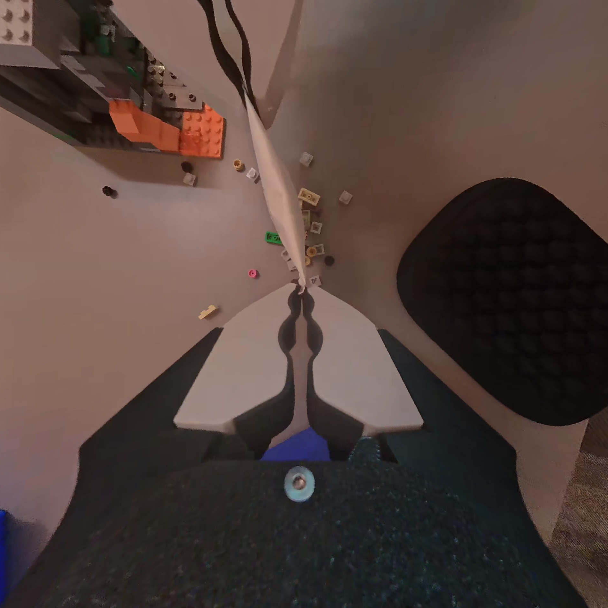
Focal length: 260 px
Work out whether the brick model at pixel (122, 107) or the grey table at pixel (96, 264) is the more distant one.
The grey table
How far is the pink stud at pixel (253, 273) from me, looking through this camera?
Approximately 21.2 centimetres
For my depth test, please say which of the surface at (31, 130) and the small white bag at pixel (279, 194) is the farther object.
The surface at (31, 130)
